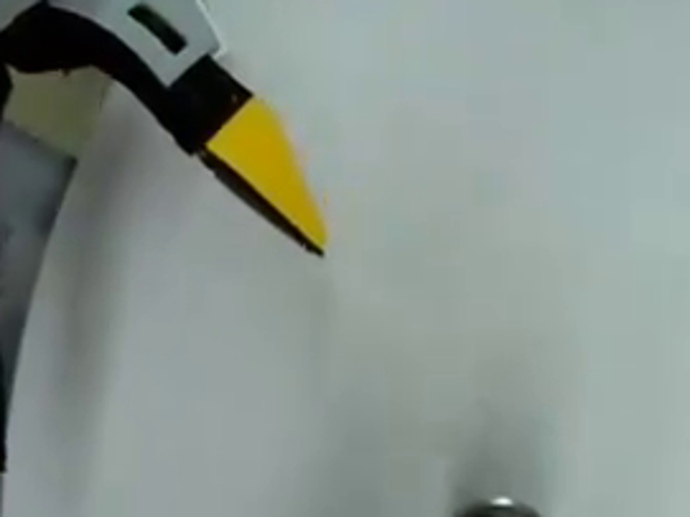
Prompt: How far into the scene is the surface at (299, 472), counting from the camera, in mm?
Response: Looks like 188 mm.

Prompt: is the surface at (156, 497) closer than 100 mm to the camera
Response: No.

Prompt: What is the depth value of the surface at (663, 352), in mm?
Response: I'd say 172 mm.

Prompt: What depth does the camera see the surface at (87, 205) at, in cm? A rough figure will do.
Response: Its depth is about 26 cm.

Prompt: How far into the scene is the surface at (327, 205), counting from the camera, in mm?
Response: Close to 222 mm.

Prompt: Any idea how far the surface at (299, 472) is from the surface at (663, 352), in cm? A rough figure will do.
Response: About 14 cm.

